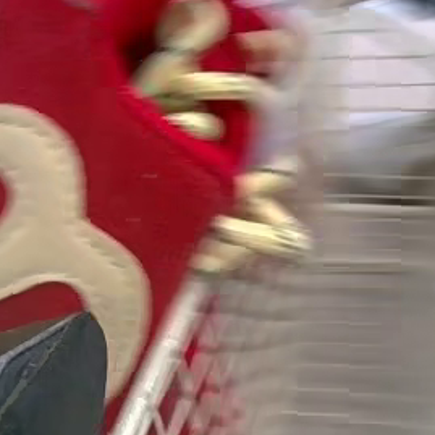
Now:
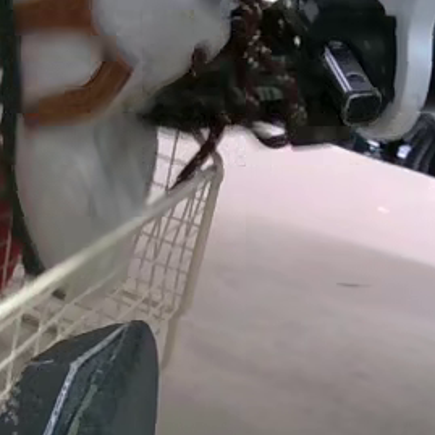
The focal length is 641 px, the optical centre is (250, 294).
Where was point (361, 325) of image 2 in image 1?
out of view
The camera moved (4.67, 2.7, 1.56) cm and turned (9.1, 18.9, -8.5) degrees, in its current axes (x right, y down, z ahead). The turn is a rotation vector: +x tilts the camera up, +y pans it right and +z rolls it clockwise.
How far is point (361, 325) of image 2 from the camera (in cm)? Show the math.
Match in image 1: out of view, so can't triangulate
Depth ≈ 38.6 cm
